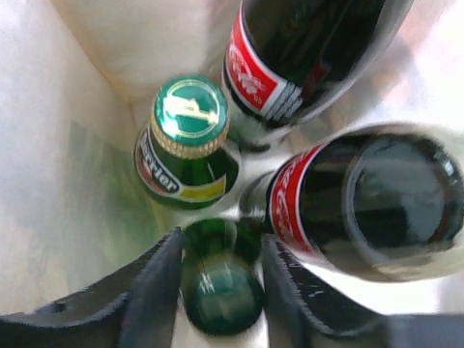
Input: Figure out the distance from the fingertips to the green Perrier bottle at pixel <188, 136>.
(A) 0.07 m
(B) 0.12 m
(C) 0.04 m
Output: (C) 0.04 m
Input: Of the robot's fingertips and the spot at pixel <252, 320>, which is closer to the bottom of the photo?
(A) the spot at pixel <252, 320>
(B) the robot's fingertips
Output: (A) the spot at pixel <252, 320>
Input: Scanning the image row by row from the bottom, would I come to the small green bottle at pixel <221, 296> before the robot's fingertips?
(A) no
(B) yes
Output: (B) yes
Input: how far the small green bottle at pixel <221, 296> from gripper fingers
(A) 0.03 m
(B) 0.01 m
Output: (A) 0.03 m
